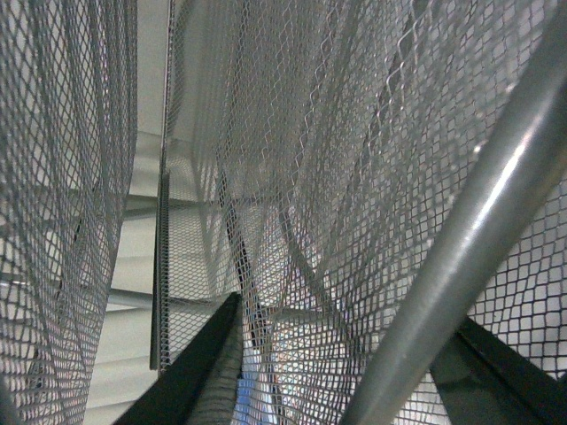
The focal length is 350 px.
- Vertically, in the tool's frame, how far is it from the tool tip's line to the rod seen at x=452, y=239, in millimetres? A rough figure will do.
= up 28
